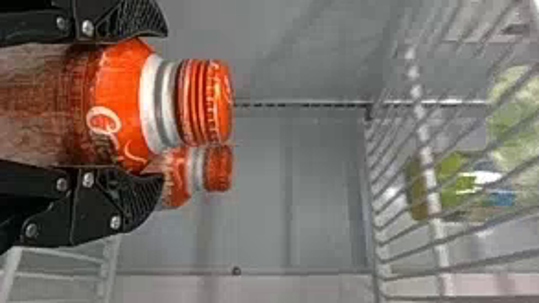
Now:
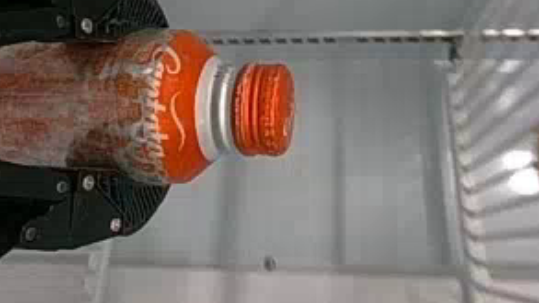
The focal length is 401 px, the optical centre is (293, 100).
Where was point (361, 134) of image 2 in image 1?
[304, 173]
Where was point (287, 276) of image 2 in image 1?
[250, 278]
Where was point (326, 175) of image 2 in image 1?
[279, 204]
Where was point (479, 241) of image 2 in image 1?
[382, 246]
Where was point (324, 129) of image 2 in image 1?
[278, 170]
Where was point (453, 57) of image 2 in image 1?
[367, 118]
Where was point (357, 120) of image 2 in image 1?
[302, 163]
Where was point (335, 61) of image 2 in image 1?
[286, 119]
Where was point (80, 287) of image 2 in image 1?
[91, 293]
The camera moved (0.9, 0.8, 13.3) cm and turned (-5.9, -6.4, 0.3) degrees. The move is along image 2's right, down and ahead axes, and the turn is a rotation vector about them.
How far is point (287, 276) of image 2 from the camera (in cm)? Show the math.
Match in image 1: (250, 278)
Lens distortion: small
Without the rotation = (250, 278) rotated by (5.9, 6.4, -0.3) degrees = (297, 230)
Shift in y = 230 − 276 = -46 px
Pixels from centre = 230 − 100 = 130 px
Depth = (focal length × move down − pixels from centre × move ahead) ÷ shift = (401 × 0.8 − 130 × 13.3) ÷ (-46) = (320.8 − 1729) ÷ (-46) = -1408.2 ÷ (-46) = 30.6 cm
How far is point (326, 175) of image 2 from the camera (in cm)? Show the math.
Match in image 1: (279, 204)
Lens distortion: small
Without the rotation = (279, 204) rotated by (5.9, 6.4, -0.3) degrees = (324, 161)
Shift in y = 161 − 175 = -14 px
Pixels from centre = 161 − 100 = 61 px
Depth = (focal length × move down − pixels from centre × move ahead) ÷ shift = (401 × 0.8 − 61 × 13.3) ÷ (-14) = (320.8 − 811.3) ÷ (-14) = -490.5 ÷ (-14) = 35.0 cm
